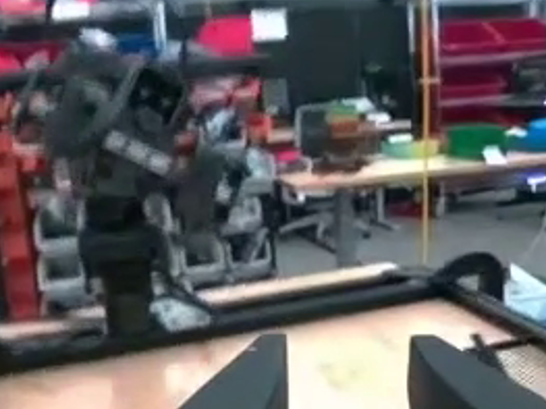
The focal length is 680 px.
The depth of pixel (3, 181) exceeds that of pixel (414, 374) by 7.7ft.
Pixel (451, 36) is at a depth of 16.2ft.
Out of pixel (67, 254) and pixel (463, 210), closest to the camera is pixel (67, 254).
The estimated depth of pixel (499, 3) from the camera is 17.5ft.
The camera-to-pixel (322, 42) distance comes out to 15.8ft.
